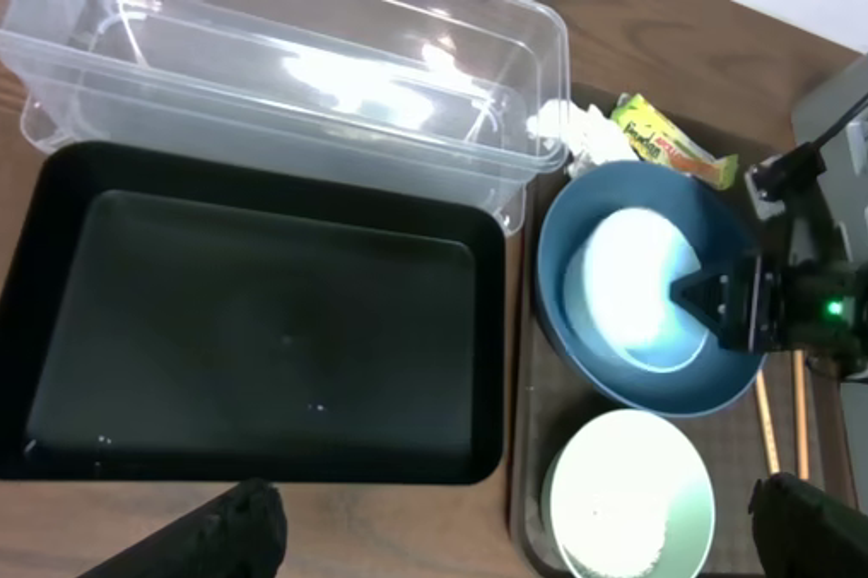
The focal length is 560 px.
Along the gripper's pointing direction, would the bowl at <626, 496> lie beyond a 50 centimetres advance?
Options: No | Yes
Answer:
No
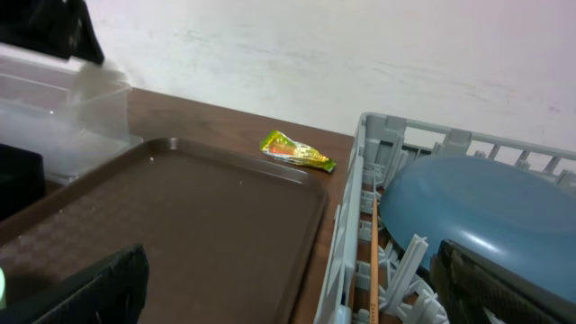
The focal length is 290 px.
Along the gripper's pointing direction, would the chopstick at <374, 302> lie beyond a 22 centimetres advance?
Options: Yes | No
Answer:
No
